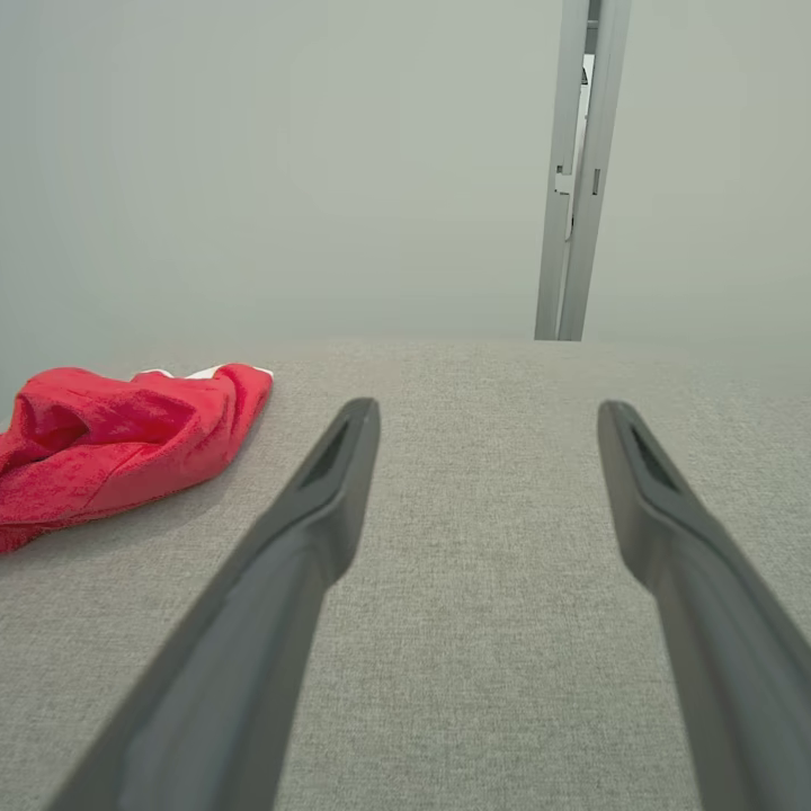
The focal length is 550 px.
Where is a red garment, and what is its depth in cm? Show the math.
Location: (108, 443)
Endpoints: (34, 376), (86, 520)
Size in the image = sqrt((86 - 34)^2 + (520 - 376)^2) = 153 px
True size ≈ 7.5 cm
Distance from the camera = focal length * true size / size in the image = 550 * 7.5 / 153 = 27.0 cm
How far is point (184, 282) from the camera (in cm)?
82.2
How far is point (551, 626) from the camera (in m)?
0.250
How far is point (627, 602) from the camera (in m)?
0.261
